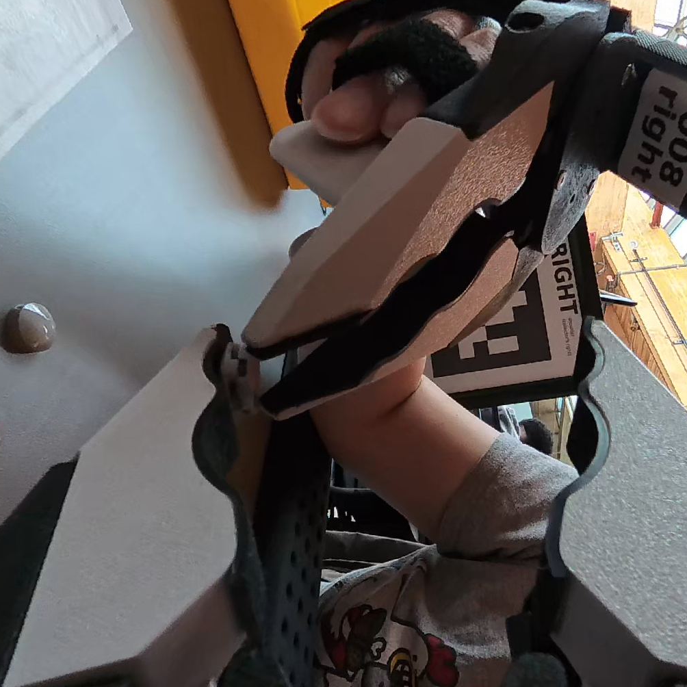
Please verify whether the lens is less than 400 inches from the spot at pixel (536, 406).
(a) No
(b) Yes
b
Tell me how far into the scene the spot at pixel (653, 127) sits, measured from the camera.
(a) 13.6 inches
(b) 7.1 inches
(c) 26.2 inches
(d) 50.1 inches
b
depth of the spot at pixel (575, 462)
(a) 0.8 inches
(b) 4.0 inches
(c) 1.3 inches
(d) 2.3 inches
b
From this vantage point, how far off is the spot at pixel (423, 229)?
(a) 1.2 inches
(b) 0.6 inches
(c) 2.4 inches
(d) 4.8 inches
d
